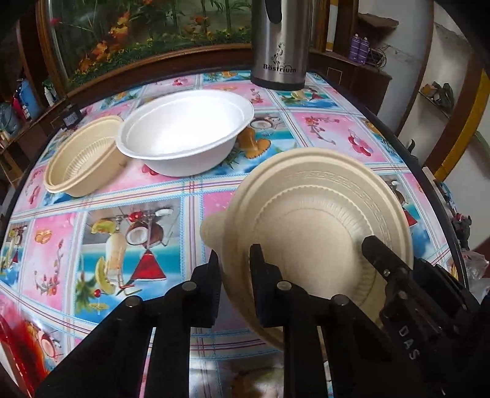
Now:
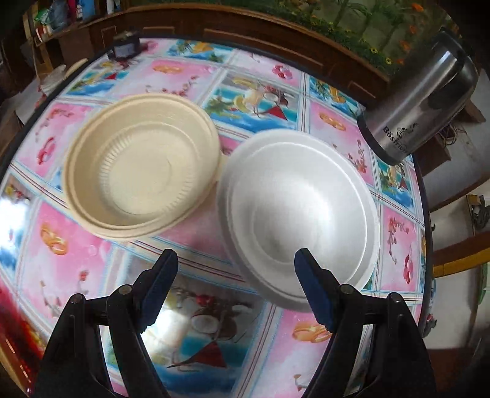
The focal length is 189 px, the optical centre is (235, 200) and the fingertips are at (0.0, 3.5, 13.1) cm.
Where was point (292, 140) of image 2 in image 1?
[166, 101]
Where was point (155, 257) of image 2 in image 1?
[102, 204]
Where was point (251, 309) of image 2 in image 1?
[172, 209]
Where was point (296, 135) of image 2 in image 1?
[168, 97]
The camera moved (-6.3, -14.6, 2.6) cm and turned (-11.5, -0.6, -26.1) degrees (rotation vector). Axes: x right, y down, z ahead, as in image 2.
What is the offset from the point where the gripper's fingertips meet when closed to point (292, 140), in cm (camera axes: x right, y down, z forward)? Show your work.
Match in image 1: (166, 101)
Lens distortion: too large to triangulate
Depth by eye ~ 15.4 cm
Right of the camera ~ 5.0 cm
Down from the camera ~ -5.2 cm
Offset = (right, down, depth) - fingertips = (5.0, -5.2, 15.4) - (0.0, 3.5, 13.1) = (5.0, -8.7, 2.3) cm
Would the fingertips close on that exact spot? no
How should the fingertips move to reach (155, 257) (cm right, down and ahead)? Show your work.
Match in image 1: (102, 204)
Lens distortion: too large to triangulate
Depth by eye ~ 14.6 cm
Right of the camera ~ -6.8 cm
Down from the camera ~ 4.8 cm
Offset = (right, down, depth) - fingertips = (-6.8, 4.8, 14.6) - (0.0, 3.5, 13.1) = (-6.8, 1.3, 1.5) cm
Would the fingertips close on that exact spot? no
